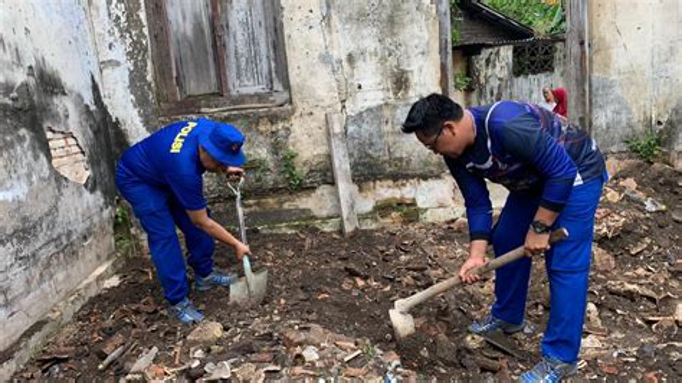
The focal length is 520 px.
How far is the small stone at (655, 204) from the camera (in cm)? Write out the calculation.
Edge pixels: (645, 199), (664, 210)
Real size ≈ 23.4 cm
Size in the image = √((664 - 645)² + (210 - 199)²) = 22 px
Distance from the camera = focal length · real size / size in the image = 520 · 23.4 / 22 = 553.1 cm
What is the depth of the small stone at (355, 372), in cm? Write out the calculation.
Edge pixels: (343, 371), (366, 372)
Real size ≈ 13.2 cm
Size in the image = √((366 - 343)² + (372 - 371)²) = 23 px
Distance from the camera = focal length · real size / size in the image = 520 · 13.2 / 23 = 298.4 cm
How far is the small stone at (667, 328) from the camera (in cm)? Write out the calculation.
Edge pixels: (651, 328), (679, 328)
Real size ≈ 20.0 cm
Size in the image = 679 - 651 = 28 px
Distance from the camera = focal length · real size / size in the image = 520 · 20.0 / 28 = 371.4 cm
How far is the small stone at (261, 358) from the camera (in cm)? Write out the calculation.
Edge pixels: (249, 357), (273, 357)
Real size ≈ 14.1 cm
Size in the image = 273 - 249 = 24 px
Distance from the camera = focal length · real size / size in the image = 520 · 14.1 / 24 = 305.5 cm
